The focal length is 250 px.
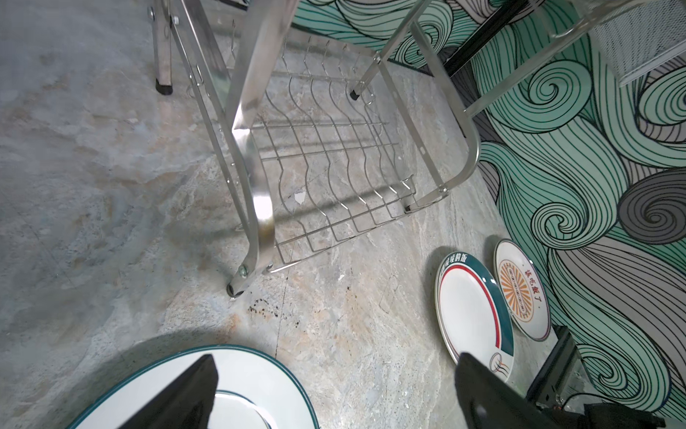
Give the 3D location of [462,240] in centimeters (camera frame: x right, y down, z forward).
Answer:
(24.5, 5.0, 51.4)

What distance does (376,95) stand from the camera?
525mm

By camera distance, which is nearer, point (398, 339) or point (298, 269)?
point (298, 269)

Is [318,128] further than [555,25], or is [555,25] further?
[555,25]

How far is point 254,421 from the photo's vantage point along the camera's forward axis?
0.217 meters

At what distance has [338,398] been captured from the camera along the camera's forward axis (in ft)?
0.863

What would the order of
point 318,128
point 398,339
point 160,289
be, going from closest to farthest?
point 160,289
point 398,339
point 318,128

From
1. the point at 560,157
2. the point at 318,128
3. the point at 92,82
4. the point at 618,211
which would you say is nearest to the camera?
the point at 92,82

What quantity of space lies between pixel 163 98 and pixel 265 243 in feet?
0.803

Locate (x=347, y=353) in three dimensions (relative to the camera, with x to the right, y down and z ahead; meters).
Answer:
(0.005, 0.152, 0.287)

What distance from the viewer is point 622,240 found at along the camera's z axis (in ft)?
1.803

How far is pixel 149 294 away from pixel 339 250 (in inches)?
8.12

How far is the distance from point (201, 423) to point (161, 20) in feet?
0.955

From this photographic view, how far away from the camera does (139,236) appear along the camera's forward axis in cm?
21.8

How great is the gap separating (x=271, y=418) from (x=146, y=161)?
0.263 m

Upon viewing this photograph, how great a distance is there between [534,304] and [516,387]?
19.7 centimetres

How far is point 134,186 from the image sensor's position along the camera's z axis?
230 millimetres

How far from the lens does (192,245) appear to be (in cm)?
23.9

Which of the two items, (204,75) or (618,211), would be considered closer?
(204,75)

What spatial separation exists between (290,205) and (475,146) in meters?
0.254

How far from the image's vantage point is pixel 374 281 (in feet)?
1.139

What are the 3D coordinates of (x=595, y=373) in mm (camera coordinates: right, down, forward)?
(608, 358, 603)

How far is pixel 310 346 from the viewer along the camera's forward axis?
0.873ft
